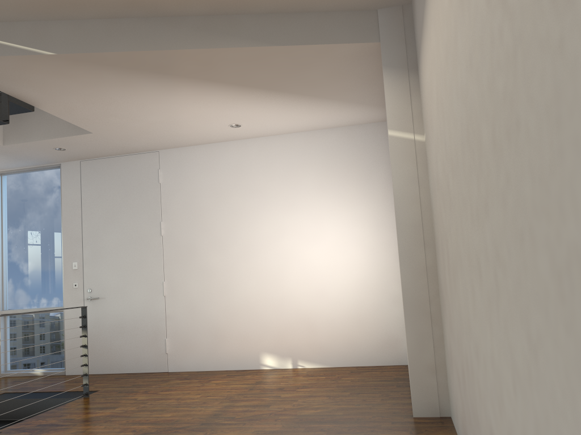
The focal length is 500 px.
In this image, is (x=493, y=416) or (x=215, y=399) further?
(x=215, y=399)

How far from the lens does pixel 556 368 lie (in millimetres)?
738

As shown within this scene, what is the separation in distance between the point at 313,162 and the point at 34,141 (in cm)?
253

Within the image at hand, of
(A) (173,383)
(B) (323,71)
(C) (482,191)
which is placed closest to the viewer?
(C) (482,191)

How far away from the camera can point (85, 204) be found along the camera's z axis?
5.19 metres

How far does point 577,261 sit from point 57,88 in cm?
353

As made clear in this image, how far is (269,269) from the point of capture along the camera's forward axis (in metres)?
4.73

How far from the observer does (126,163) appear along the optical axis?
5.14 meters

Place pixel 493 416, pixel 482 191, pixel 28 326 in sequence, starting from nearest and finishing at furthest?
1. pixel 482 191
2. pixel 493 416
3. pixel 28 326

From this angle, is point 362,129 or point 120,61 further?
point 362,129

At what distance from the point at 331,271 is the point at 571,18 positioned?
13.4ft

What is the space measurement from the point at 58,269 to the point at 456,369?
441cm

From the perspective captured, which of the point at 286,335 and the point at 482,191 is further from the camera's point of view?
the point at 286,335

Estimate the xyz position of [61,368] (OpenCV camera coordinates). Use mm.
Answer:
(-2372, 1430, 5212)

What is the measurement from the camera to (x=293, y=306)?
4658 millimetres

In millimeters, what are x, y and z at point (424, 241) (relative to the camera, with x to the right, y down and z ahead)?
(765, 59, 2881)

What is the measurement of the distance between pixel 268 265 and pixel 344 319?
0.86 m

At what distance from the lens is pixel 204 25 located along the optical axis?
2.98 metres

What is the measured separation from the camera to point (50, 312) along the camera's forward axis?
208 inches

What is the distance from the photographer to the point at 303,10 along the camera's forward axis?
3.00 m

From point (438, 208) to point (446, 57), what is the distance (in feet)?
3.04

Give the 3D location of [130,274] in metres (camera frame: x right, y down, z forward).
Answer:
(-1.60, 0.44, 5.03)

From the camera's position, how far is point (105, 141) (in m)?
4.67
